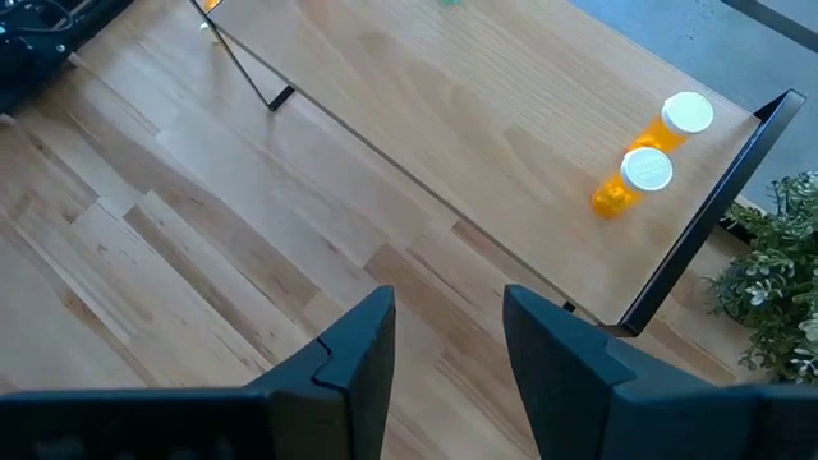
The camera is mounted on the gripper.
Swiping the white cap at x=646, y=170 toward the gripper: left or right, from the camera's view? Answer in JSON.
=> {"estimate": "left"}
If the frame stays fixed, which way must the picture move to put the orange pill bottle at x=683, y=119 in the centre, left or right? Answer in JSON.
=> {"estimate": "left"}
